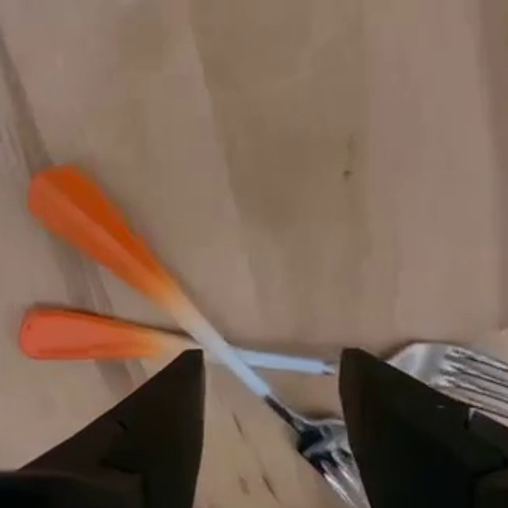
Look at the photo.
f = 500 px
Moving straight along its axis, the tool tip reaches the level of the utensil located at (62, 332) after 1.6 inches.
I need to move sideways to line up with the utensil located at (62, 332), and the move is 2.5 inches left.
